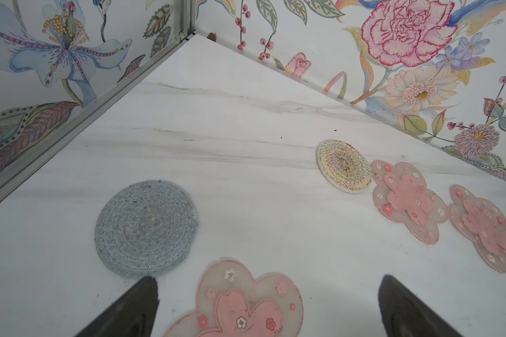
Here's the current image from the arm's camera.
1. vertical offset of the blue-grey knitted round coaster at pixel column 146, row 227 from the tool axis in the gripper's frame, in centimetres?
In the gripper frame, the vertical correction needed to align with the blue-grey knitted round coaster at pixel column 146, row 227 is 9.5 cm down.
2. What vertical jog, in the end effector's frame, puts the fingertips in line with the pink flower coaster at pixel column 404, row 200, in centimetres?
The gripper's vertical error to the pink flower coaster at pixel column 404, row 200, expressed in its own frame, is 15.3 cm down.
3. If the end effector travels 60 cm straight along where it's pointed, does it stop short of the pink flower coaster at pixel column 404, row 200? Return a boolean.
false
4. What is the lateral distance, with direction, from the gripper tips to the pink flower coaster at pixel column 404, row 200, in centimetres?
Roughly 24.5 cm right for the pink flower coaster at pixel column 404, row 200.
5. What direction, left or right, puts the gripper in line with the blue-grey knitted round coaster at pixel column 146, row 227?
Confirmed: left.
